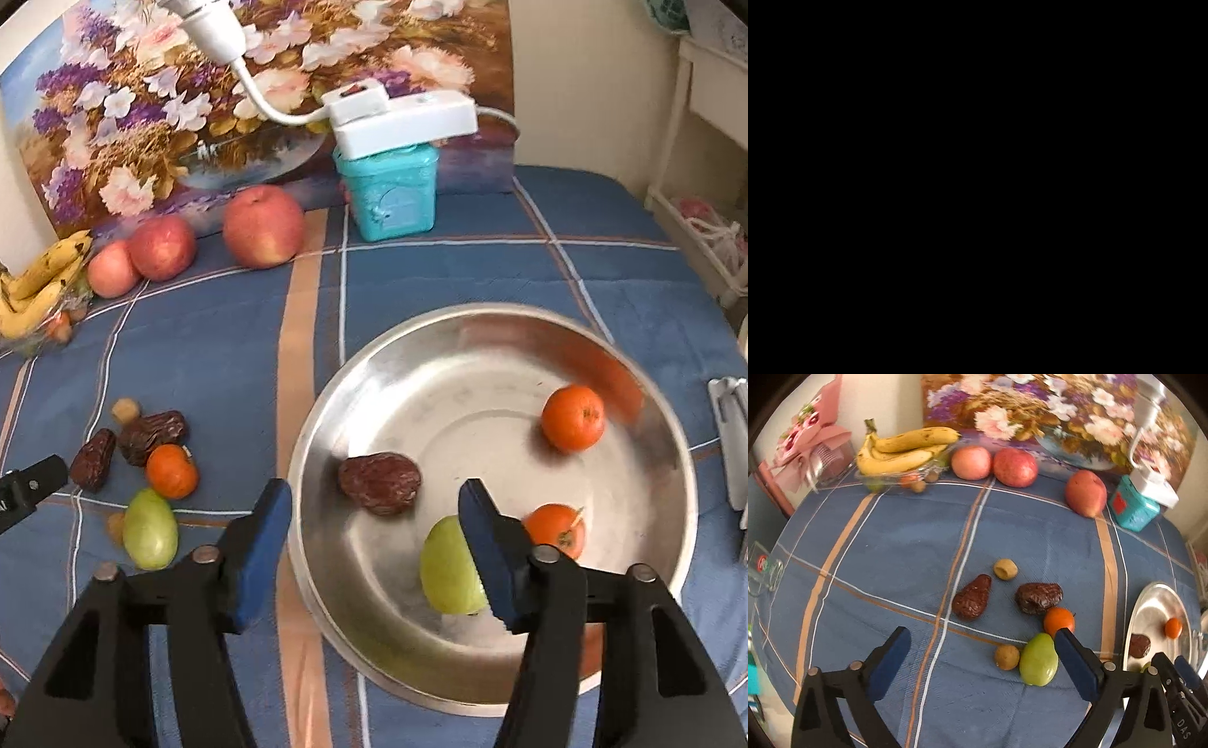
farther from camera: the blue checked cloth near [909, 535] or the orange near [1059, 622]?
the blue checked cloth
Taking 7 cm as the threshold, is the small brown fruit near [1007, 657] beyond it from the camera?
yes
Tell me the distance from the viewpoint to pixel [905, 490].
26.6 cm
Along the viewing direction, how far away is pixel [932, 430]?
19.8 cm
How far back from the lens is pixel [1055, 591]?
17.3 cm
